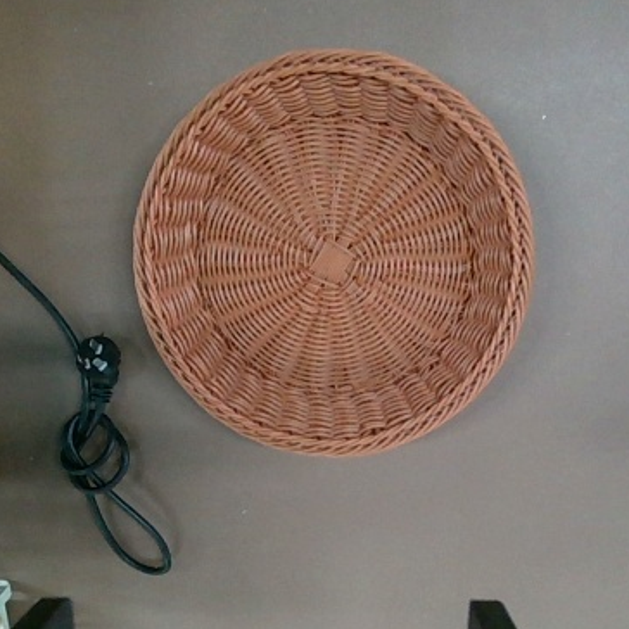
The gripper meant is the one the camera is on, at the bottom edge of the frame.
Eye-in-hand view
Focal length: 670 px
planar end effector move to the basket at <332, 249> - 0.8 inches to the right; 4.1 inches up.
